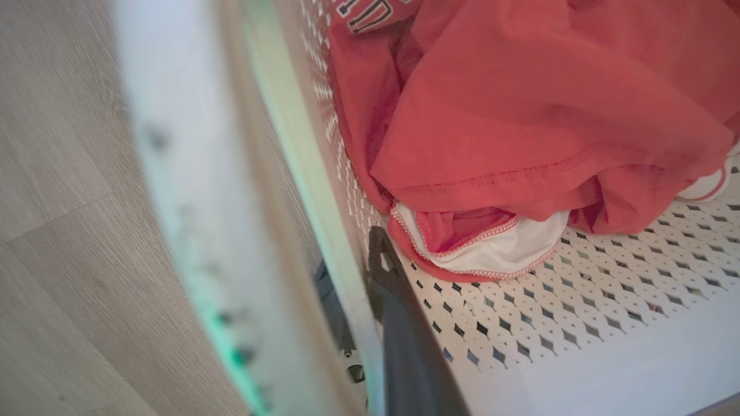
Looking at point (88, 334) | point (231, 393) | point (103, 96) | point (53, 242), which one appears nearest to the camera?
point (103, 96)

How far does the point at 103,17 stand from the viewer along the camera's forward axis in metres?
0.304

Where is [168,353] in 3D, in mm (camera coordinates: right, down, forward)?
(-328, 257, 450)

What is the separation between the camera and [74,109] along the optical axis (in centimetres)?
32.8

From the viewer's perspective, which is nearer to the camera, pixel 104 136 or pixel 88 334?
pixel 104 136

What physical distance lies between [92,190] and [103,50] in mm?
177

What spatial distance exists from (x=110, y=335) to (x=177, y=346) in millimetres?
103

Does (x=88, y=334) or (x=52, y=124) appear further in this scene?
(x=88, y=334)

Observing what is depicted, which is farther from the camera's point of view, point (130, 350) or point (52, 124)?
point (130, 350)

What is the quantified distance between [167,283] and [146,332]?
10.3 centimetres

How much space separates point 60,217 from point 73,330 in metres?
0.193

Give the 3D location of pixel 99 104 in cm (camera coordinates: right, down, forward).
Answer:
(-32.6, -11.3, 33.0)

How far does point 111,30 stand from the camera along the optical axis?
30.9 centimetres

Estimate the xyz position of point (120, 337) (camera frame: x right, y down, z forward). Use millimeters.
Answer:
(-393, 222, 430)

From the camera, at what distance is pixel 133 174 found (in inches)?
14.08

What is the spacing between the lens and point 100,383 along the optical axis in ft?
1.484

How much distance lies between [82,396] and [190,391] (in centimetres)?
18.7

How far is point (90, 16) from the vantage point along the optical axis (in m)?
0.302

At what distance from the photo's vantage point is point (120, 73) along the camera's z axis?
32.3cm

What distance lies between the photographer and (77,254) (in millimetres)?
380

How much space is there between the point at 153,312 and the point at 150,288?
0.142ft

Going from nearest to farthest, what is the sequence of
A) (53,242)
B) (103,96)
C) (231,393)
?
(103,96), (53,242), (231,393)

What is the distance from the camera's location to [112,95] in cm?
32.8
